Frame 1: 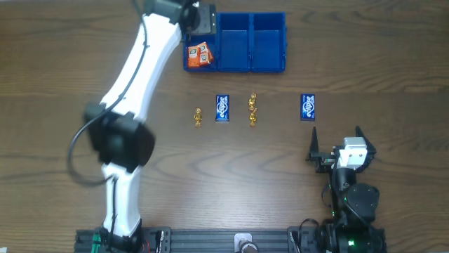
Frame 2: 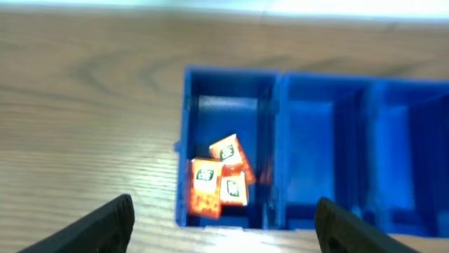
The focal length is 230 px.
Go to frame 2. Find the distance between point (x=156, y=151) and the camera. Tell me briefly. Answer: Around 29.8 centimetres.
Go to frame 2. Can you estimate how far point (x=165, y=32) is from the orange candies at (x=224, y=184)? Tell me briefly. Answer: Estimated: 22.6 centimetres.
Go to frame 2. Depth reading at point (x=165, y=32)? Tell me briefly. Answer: 32.4 centimetres from the camera.
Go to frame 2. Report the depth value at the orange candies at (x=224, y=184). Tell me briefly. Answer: 26.0 centimetres or so.
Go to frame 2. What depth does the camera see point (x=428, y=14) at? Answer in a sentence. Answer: Its depth is about 33.0 centimetres.
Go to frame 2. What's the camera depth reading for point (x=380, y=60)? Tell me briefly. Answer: Around 32.9 centimetres.
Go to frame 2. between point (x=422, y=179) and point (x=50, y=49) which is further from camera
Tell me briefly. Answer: Point (x=50, y=49), by depth.
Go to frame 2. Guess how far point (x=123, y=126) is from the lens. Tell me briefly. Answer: 30.2 centimetres, roughly.
